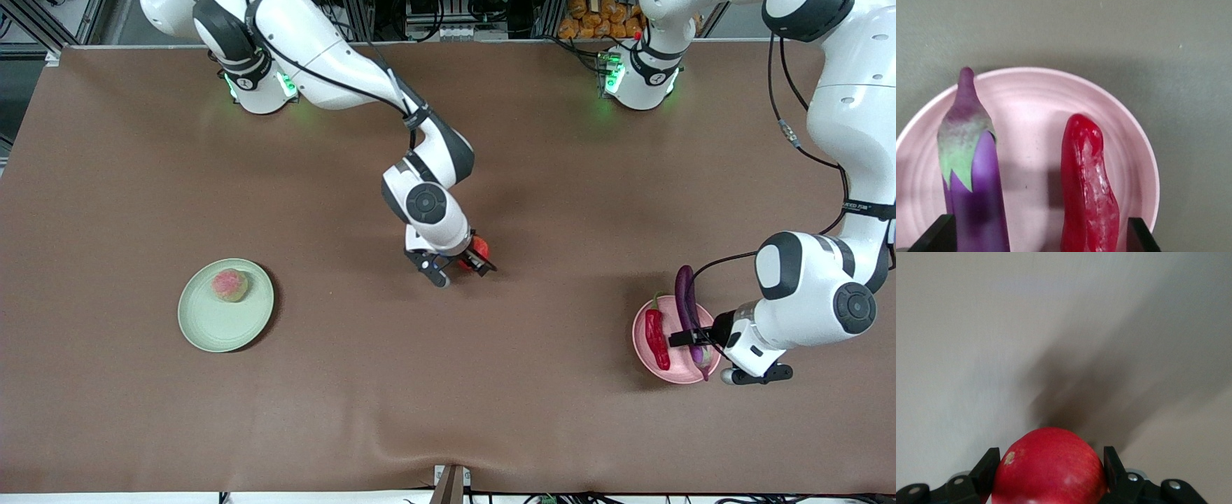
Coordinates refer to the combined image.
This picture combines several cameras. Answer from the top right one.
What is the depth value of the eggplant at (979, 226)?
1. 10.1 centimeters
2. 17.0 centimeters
2
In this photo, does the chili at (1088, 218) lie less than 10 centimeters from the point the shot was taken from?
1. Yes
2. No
2
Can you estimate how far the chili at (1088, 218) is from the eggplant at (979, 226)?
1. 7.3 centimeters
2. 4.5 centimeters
1
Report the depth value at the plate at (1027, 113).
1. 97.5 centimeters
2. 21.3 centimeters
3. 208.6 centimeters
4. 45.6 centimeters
2
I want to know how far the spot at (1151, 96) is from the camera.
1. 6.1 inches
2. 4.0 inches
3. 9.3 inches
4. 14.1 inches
3
